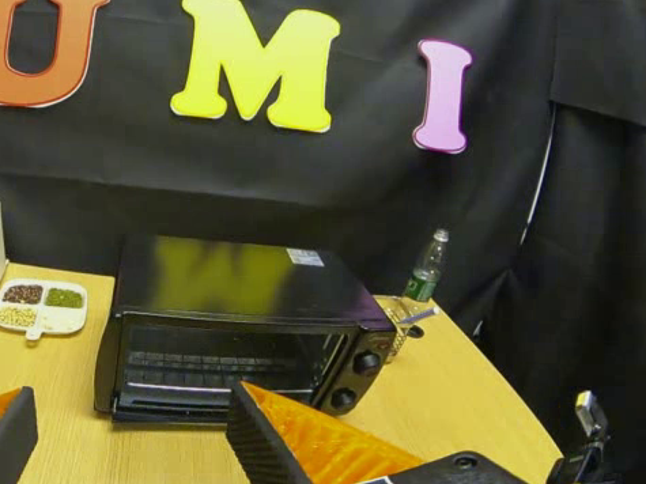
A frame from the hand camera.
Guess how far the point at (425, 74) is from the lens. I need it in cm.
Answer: 91.7
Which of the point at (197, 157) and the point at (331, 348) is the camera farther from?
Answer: point at (197, 157)
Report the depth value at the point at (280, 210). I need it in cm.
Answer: 89.2
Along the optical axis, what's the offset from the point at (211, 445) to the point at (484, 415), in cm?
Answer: 17.5
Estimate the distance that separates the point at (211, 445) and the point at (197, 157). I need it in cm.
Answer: 58.4
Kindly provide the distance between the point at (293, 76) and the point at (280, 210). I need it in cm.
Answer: 30.7
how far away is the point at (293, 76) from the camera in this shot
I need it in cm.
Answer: 81.2
